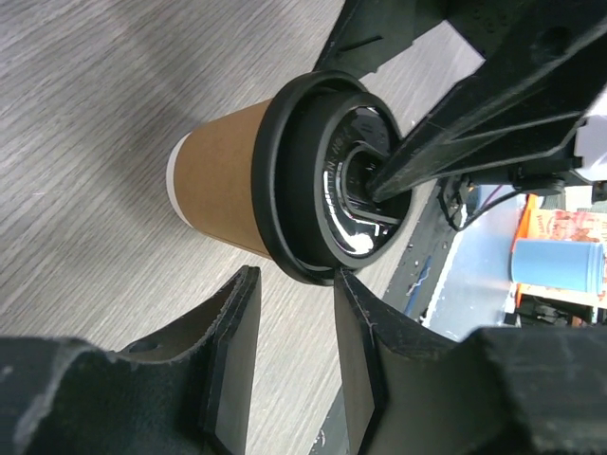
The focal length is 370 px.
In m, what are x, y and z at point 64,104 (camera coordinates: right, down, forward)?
(-0.103, -0.053, 0.157)

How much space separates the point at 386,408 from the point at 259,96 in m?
0.215

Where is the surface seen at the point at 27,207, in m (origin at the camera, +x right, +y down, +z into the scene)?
(-0.113, -0.009, 0.151)

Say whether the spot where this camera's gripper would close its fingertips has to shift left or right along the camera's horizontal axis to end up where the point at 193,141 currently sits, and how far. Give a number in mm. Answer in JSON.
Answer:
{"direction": "left", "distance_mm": 51}

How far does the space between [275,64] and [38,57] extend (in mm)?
138

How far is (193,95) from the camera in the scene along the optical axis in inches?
8.01

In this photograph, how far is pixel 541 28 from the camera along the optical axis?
103mm

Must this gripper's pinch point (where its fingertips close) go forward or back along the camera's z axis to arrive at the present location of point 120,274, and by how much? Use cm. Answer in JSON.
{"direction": "forward", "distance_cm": 3.2}

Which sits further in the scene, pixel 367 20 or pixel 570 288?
pixel 570 288

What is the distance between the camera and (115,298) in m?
0.180

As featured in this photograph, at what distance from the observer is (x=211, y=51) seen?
21.0cm

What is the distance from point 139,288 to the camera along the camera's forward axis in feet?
0.622

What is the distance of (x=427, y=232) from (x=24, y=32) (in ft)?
1.375

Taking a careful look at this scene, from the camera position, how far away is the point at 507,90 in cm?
11.3

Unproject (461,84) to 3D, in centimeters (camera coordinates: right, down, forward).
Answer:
(5.2, -4.8, 12.3)

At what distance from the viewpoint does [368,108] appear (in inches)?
5.81

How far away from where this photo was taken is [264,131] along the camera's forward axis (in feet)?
0.417

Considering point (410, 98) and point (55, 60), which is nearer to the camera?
point (55, 60)

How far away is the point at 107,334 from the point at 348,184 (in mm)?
136

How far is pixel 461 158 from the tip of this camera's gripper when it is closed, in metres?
0.086

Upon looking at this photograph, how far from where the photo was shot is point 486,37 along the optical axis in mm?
165

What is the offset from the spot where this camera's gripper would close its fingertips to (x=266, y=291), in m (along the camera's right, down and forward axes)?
(-0.023, 0.025, 0.110)

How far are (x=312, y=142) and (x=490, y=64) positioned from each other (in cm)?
6.0

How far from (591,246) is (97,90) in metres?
0.902

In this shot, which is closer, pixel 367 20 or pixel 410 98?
pixel 367 20

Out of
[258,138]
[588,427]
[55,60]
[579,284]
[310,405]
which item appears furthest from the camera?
[579,284]

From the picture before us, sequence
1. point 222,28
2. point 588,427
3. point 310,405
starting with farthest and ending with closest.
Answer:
point 310,405 → point 222,28 → point 588,427
